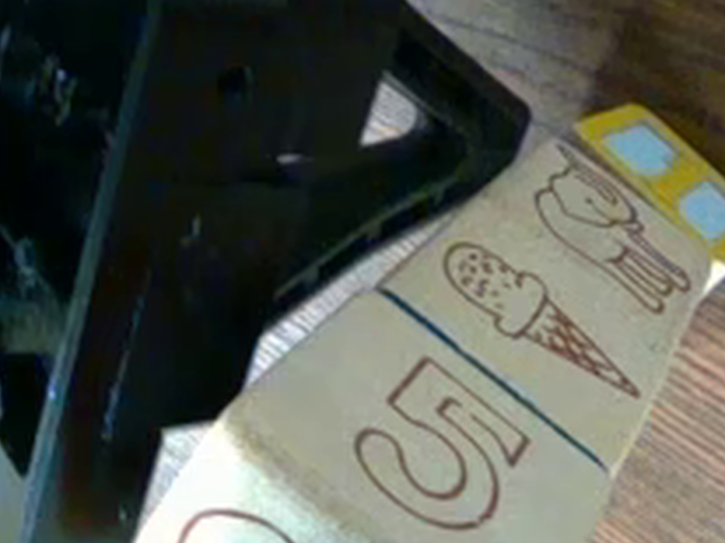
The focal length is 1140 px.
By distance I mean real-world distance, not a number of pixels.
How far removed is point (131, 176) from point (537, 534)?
4.9cm

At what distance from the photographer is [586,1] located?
0.638 ft

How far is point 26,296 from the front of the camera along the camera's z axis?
0.105 meters

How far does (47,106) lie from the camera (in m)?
0.100

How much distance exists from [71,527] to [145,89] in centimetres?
4.4

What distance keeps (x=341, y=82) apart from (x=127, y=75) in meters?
0.022

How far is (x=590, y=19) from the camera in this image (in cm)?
19.5

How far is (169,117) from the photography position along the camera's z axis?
0.301ft

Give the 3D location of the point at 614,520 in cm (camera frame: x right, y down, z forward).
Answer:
(4.5, 4.5, 21.1)

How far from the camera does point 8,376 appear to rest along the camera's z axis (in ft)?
0.357

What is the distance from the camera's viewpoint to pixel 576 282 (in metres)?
0.140

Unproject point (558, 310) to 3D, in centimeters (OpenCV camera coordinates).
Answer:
(2.2, 0.4, 13.4)

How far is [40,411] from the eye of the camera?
108 millimetres

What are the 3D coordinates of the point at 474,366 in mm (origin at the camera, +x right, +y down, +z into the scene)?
(11, 10, 119)

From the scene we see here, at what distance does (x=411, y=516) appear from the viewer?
0.099m
